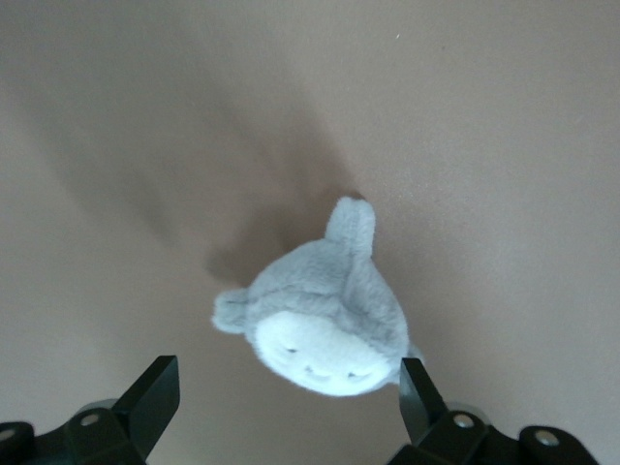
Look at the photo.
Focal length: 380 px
I need to know: is the surface at (x=545, y=378) nearer the camera than the surface at (x=130, y=122) is? True or false?
false
In this photo, does the surface at (x=445, y=46) lie less than 30cm from the point the shot was taken from? True or false?
true
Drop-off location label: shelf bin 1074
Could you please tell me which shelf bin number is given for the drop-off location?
1074
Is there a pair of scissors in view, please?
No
Compute the depth of the toy located at (x=320, y=309) in camera coordinates. [centimetres] Answer in a sentence.
The toy located at (x=320, y=309) is at a depth of 17cm.
Could you tell me how far apart the surface at (x=288, y=224) and the toy located at (x=320, y=309) really are? [centimetres] Answer in a sentence.
The segment joining the surface at (x=288, y=224) and the toy located at (x=320, y=309) has a length of 7cm.
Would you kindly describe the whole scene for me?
A soft grey plush toy with a white face lies on a plain, light brownish surface. Two black gripper fingers reach in from the bottom corners, and soft shadows fall across the surface behind the toy.
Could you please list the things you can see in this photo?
A plush toy, black gripper fingers, a plain surface
